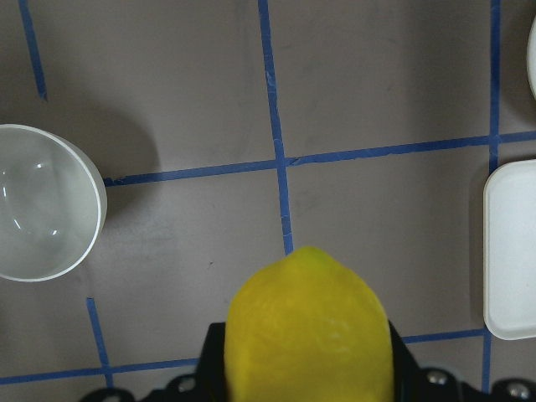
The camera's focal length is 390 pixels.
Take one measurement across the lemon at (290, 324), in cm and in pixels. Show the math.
Actual size ≈ 5.6 cm
Opposite edges: (226, 324), (388, 324)
Apparent size = 388 − 226 = 162 px
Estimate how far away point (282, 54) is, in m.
0.406
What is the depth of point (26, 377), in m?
0.496
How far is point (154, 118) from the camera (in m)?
0.420
